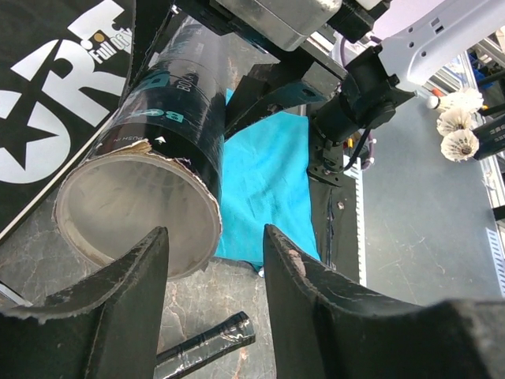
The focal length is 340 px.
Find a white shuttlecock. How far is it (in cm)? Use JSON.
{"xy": [458, 144], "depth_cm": 71.1}
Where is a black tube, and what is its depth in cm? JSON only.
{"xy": [231, 335], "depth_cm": 29.9}
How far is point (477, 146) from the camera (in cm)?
69.5
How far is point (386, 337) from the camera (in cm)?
4.5
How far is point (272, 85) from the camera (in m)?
0.201
